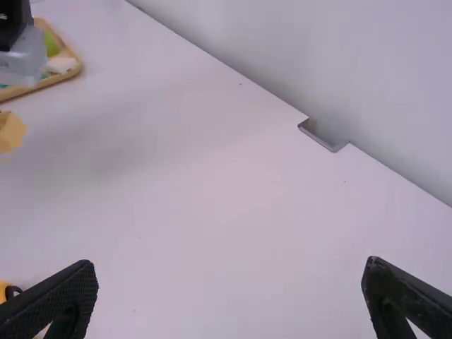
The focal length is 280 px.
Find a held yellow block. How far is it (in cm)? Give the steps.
Pixel: (10, 133)
Endpoints: (13, 113), (13, 150)
Size in pixels = 150 - 113 = 37 px
Real size ≈ 3.4 cm
Distance = focal length · real size / size in pixels = 280 · 3.4 / 37 = 25.7 cm
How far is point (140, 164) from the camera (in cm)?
33.5
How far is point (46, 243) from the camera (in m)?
0.271
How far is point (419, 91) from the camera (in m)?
0.281
